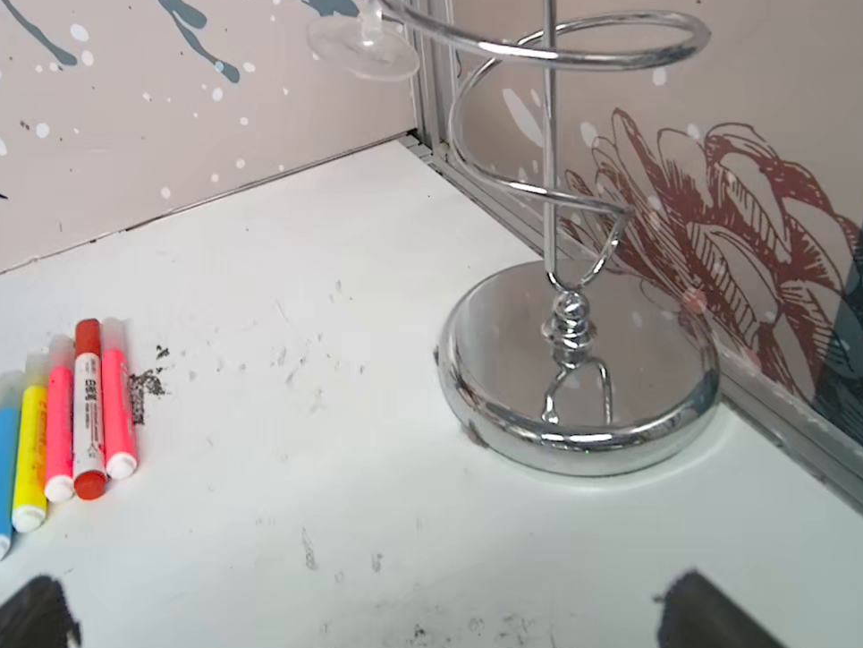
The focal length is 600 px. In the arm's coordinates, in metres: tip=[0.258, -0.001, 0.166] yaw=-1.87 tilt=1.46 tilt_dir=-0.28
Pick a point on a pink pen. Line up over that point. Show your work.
Pink pen: at (116, 385)
Spot straight below the gripper: below the picture
Offset right in the picture ≈ -0.174 m
Offset up in the picture ≈ 0.222 m
Picture right, in the arm's axes = (cos(yaw), sin(yaw)) = (cos(-1.87), sin(-1.87)) = (-0.295, -0.956)
Picture up, in the arm's axes = (-sin(yaw), cos(yaw)) = (0.956, -0.295)
Move = offset right * picture right + offset up * picture up = -0.174 * (-0.295, -0.956) + 0.222 * (0.956, -0.295) = (0.264, 0.101) m
Target = tip + move = (0.258, -0.001) + (0.264, 0.101) = (0.522, 0.100) m
Distance to move = sqrt(0.264^2 + 0.101^2) = 0.283 m
Already lined up (within 0.02 m)? 0.283 >= 0.02, so no
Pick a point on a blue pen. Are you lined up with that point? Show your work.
Blue pen: at (4, 437)
Spot straight below the gripper: below the picture
Offset right in the picture ≈ -0.233 m
Offset up in the picture ≈ 0.191 m
Picture right, in the arm's axes = (cos(yaw), sin(yaw)) = (cos(-1.87), sin(-1.87)) = (-0.295, -0.956)
Picture up, in the arm's axes = (-sin(yaw), cos(yaw)) = (0.956, -0.295)
Move = offset right * picture right + offset up * picture up = -0.233 * (-0.295, -0.956) + 0.191 * (0.956, -0.295) = (0.251, 0.166) m
Target = tip + move = (0.258, -0.001) + (0.251, 0.166) = (0.509, 0.165) m
Distance to move = sqrt(0.251^2 + 0.166^2) = 0.301 m
Lined up (within 0.02 m)? 0.301 >= 0.02, so no
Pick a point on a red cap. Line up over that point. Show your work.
Red cap: at (87, 336)
Spot straight below the gripper: below the picture
Offset right in the picture ≈ -0.212 m
Offset up in the picture ≈ 0.269 m
Picture right, in the arm's axes = (cos(yaw), sin(yaw)) = (cos(-1.87), sin(-1.87)) = (-0.295, -0.956)
Picture up, in the arm's axes = (-sin(yaw), cos(yaw)) = (0.956, -0.295)
Move = offset right * picture right + offset up * picture up = -0.212 * (-0.295, -0.956) + 0.269 * (0.956, -0.295) = (0.320, 0.123) m
Target = tip + move = (0.258, -0.001) + (0.320, 0.123) = (0.578, 0.122) m
Distance to move = sqrt(0.320^2 + 0.123^2) = 0.343 m
Already lined up (within 0.02 m)? 0.343 >= 0.02, so no
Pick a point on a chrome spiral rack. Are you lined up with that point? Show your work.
Chrome spiral rack: at (581, 381)
Spot straight below the gripper: below the picture
Offset right in the picture ≈ 0.094 m
Offset up in the picture ≈ 0.173 m
Picture right, in the arm's axes = (cos(yaw), sin(yaw)) = (cos(-1.87), sin(-1.87)) = (-0.295, -0.956)
Picture up, in the arm's axes = (-sin(yaw), cos(yaw)) = (0.956, -0.295)
Move = offset right * picture right + offset up * picture up = 0.094 * (-0.295, -0.956) + 0.173 * (0.956, -0.295) = (0.138, -0.141) m
Target = tip + move = (0.258, -0.001) + (0.138, -0.141) = (0.396, -0.142) m
Distance to move = sqrt(0.138^2 + (-0.141)^2) = 0.197 m
Lined up (within 0.02 m)? 0.197 >= 0.02, so no
